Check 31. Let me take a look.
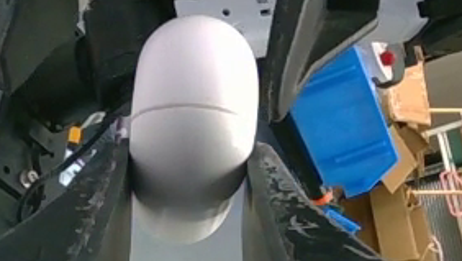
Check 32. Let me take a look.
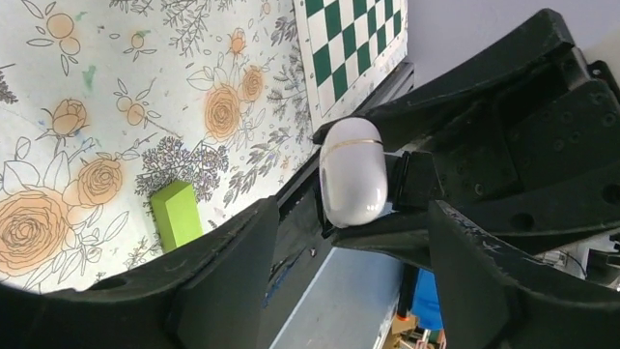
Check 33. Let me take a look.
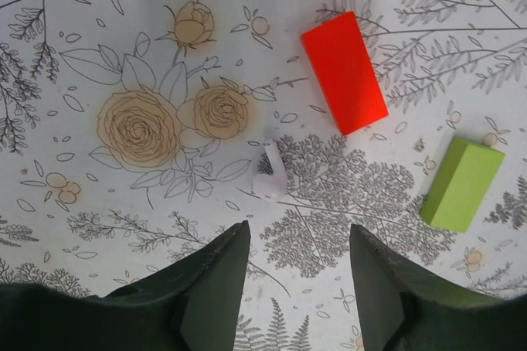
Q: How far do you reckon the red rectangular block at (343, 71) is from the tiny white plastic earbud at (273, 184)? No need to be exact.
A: 66mm
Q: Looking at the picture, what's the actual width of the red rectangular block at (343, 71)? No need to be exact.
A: 25mm
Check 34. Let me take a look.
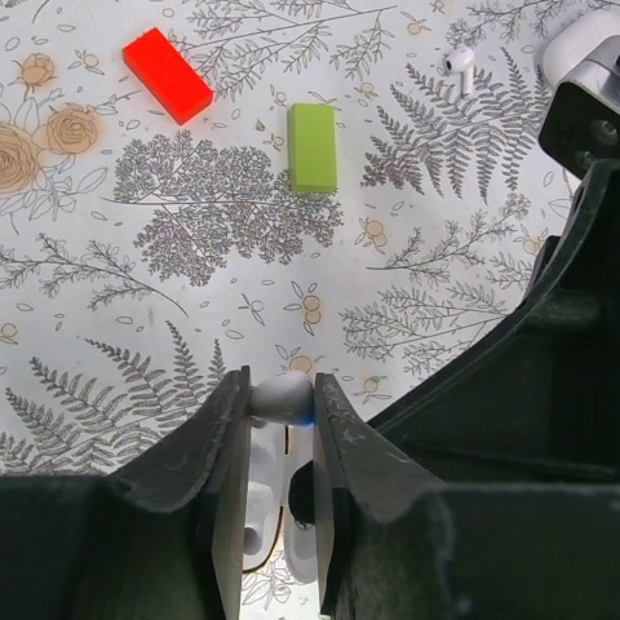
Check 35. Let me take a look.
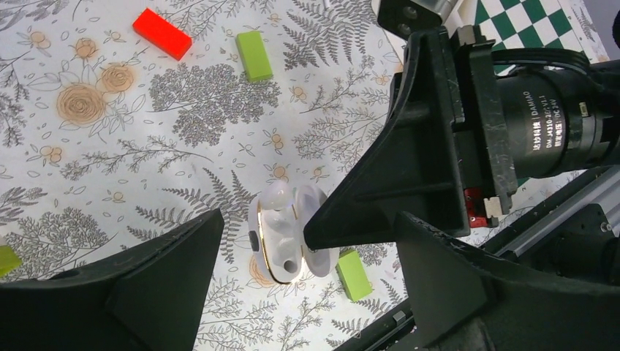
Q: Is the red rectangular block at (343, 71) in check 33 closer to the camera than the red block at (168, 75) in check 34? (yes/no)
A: yes
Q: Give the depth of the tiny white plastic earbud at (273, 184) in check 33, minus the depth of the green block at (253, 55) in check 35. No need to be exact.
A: -158mm
